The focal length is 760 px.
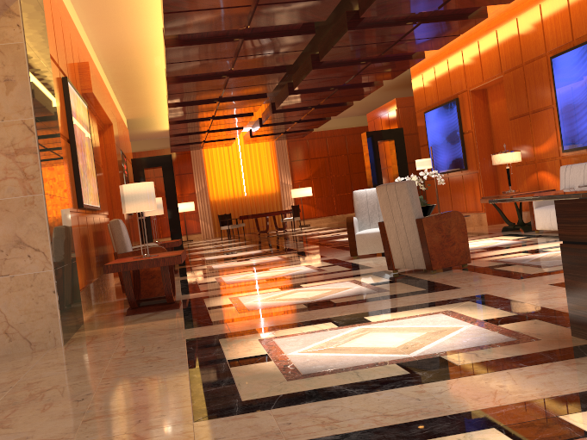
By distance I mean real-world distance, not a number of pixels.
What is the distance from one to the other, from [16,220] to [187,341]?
170 cm

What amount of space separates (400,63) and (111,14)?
217 inches

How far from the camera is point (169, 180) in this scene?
61.1ft

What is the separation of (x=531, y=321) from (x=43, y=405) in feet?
9.09

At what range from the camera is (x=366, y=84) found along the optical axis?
1703 centimetres

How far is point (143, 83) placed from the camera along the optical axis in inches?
704

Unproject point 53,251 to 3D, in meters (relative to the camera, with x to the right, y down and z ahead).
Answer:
(-1.89, 0.25, 6.01)

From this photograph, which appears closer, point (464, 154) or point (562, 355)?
point (562, 355)

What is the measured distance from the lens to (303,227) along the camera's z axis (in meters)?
28.6

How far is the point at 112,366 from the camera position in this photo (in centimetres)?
480

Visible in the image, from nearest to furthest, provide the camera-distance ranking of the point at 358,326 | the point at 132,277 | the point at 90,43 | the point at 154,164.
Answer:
1. the point at 358,326
2. the point at 132,277
3. the point at 90,43
4. the point at 154,164

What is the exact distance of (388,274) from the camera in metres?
8.20

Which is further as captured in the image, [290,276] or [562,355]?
[290,276]

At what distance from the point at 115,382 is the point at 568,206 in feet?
8.56

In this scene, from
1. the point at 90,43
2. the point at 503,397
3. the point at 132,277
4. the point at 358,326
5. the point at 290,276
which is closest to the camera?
the point at 503,397

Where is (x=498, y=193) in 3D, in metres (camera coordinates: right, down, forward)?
(3.98, -0.52, 14.85)

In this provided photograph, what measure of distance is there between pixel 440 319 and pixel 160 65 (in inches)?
486

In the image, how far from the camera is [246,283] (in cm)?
917

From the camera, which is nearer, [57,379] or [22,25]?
[57,379]

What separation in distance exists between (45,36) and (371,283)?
3886mm

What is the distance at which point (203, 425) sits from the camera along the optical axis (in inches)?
125

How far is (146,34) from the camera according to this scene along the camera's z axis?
13.4 meters

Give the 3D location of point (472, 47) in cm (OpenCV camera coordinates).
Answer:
(336, -323, 1427)
